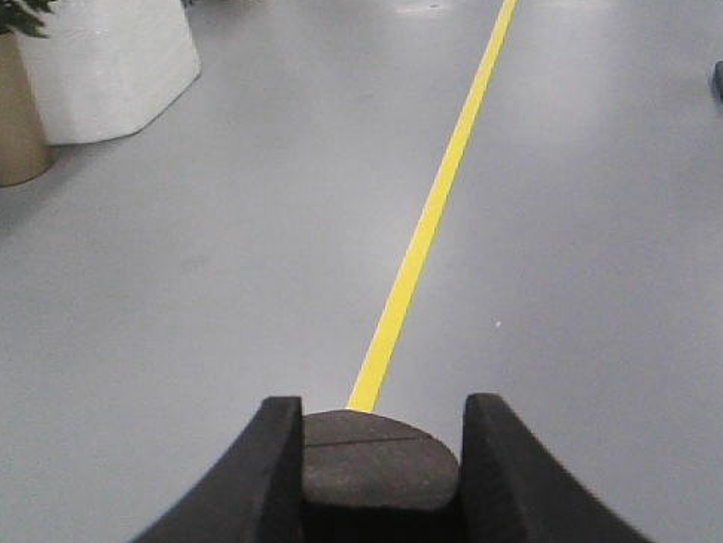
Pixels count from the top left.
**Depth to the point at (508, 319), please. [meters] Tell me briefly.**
The estimated depth of the point at (508, 319) from the camera is 1.67 m.

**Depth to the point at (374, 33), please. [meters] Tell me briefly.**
The estimated depth of the point at (374, 33) from the camera is 3.30 m.

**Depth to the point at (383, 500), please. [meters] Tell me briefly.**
The estimated depth of the point at (383, 500) from the camera is 0.11 m.

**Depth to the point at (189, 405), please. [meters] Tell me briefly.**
The estimated depth of the point at (189, 405) from the camera is 1.56 m.

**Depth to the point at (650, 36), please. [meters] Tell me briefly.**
The estimated depth of the point at (650, 36) from the camera is 2.94 m.

